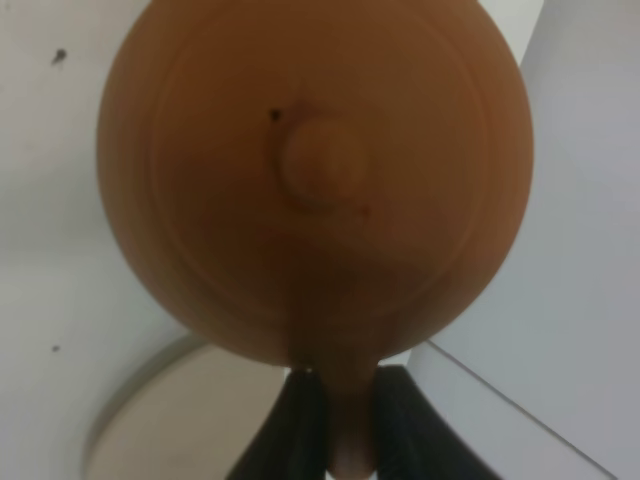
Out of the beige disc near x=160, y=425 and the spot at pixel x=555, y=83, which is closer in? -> The beige disc near x=160, y=425.
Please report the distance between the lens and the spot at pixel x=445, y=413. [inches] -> It's roughly 21.1 in from the lens.
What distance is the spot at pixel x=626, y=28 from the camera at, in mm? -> Around 359 mm.
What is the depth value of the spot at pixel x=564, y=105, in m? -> It's about 0.398 m away.
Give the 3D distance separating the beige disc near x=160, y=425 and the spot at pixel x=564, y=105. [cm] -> Estimated: 31.4 cm.
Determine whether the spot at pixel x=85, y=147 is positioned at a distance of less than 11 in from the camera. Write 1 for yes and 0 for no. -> 1
